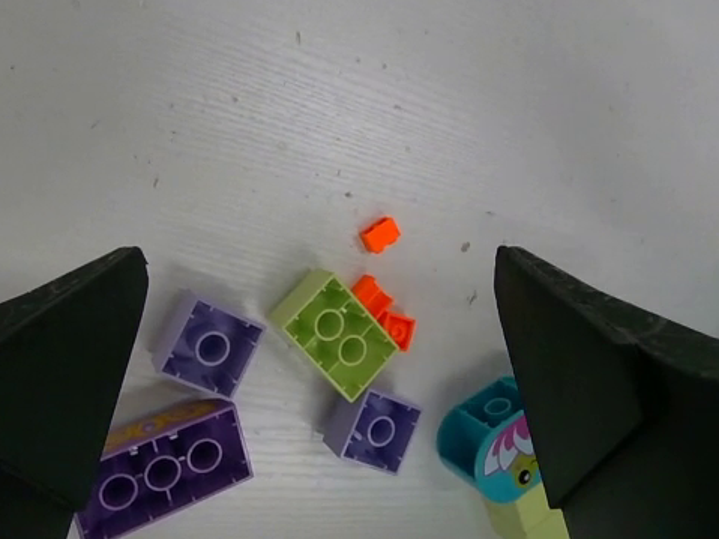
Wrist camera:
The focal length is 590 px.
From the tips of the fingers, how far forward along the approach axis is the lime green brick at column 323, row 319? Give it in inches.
1.4
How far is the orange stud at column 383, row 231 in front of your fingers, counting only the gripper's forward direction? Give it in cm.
7.6
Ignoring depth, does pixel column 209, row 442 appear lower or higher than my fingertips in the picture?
Lower.
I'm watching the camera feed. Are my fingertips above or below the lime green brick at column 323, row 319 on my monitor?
Above.
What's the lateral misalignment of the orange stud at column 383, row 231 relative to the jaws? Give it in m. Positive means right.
0.027
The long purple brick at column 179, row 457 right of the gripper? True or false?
False.
